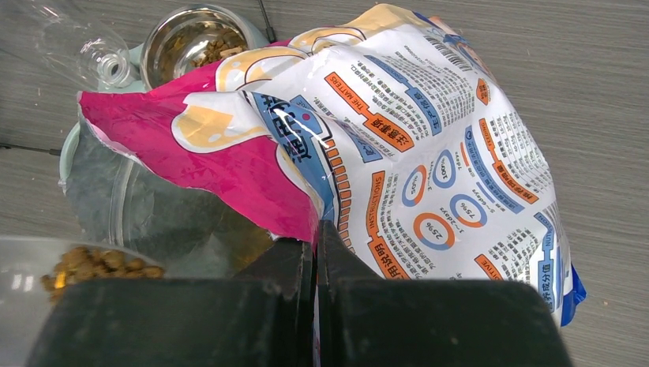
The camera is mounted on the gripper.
(1) Pixel (581, 306) closer than 200mm to the lens?
a) Yes
b) No
Solution: b) No
(2) Pixel (276, 80) closer than 300mm to the lens?
a) Yes
b) No
Solution: a) Yes
(3) Pixel (591, 331) closer than 200mm to the lens?
a) No
b) Yes
Solution: a) No
(4) Pixel (114, 141) closer than 300mm to the lens?
a) Yes
b) No
Solution: a) Yes
(5) Pixel (9, 123) closer than 200mm to the lens?
a) Yes
b) No
Solution: b) No
